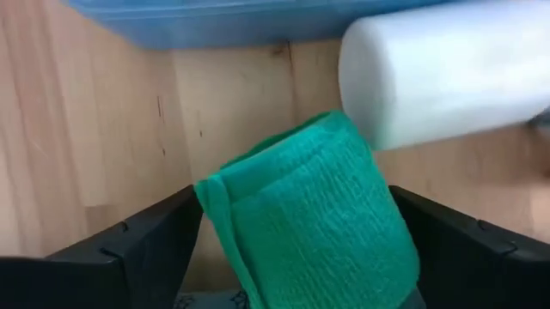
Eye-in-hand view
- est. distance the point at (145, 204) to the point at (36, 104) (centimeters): 5.2
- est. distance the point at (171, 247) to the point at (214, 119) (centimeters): 4.6
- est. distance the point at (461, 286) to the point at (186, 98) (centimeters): 10.0
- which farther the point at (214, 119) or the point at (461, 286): point at (214, 119)
